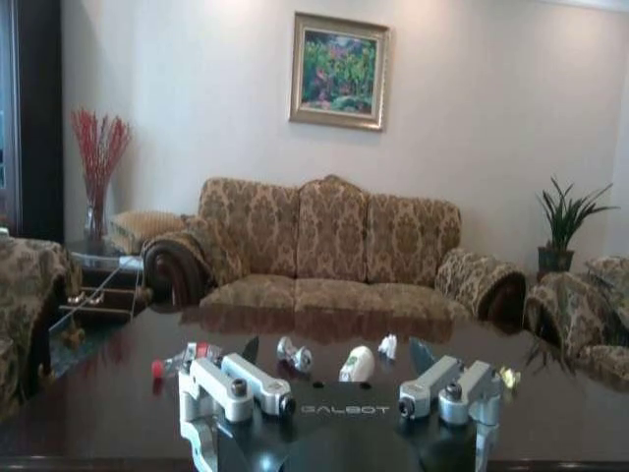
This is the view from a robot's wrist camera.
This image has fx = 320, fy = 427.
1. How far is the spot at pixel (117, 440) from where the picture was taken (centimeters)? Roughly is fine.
65 cm
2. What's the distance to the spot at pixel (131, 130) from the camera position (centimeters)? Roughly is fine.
268 cm
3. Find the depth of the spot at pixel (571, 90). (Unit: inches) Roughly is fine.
118 in
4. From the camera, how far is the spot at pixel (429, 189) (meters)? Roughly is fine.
2.92 m
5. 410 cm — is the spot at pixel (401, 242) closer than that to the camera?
yes
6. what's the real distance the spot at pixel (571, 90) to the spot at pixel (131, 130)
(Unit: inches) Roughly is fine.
157 in
